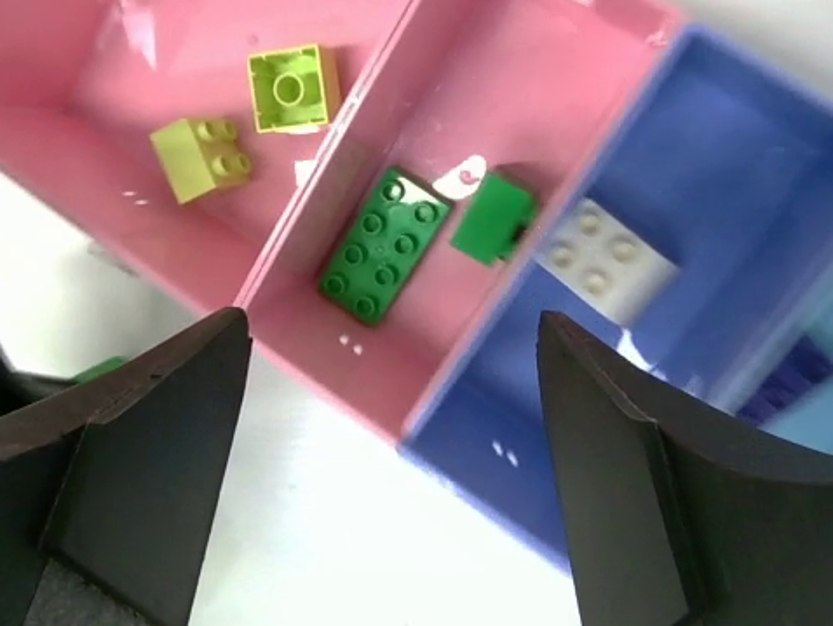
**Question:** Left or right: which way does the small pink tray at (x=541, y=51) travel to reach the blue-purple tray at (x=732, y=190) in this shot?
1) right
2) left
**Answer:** 1

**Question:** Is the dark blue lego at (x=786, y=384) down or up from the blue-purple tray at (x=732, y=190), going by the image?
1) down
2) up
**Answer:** 1

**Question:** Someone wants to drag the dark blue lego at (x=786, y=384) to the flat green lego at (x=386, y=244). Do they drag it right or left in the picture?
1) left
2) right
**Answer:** 1

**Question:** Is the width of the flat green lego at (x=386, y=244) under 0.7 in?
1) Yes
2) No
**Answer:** 2

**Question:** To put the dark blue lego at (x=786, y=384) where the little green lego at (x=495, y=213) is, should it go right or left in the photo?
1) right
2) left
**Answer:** 2

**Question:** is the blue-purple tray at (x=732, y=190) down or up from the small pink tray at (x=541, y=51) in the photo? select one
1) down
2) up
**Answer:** 1

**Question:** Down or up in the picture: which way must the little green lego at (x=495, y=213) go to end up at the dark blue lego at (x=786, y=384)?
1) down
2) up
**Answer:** 1

